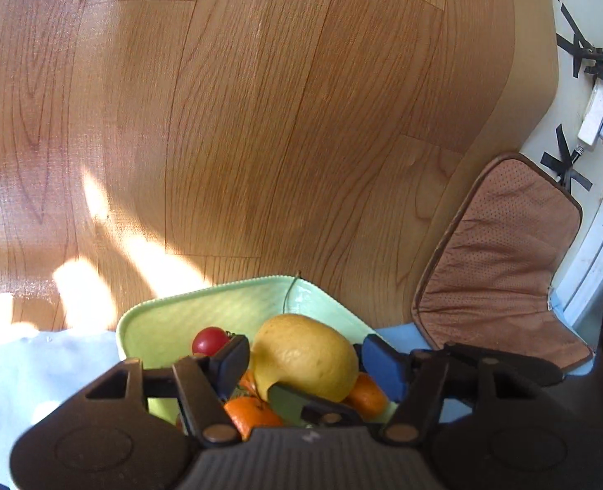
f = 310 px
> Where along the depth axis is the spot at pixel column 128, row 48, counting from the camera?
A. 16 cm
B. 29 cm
A. 16 cm
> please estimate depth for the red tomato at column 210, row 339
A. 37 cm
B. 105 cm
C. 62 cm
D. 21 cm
D. 21 cm
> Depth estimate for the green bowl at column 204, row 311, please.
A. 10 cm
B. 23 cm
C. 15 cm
B. 23 cm
